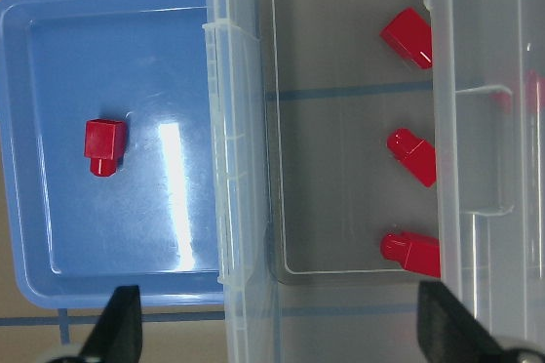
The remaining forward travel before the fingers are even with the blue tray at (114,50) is 333 millimetres.
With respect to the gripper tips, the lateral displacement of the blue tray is 148 millimetres left.
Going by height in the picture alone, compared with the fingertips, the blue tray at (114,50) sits higher.
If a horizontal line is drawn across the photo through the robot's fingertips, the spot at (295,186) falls above it.
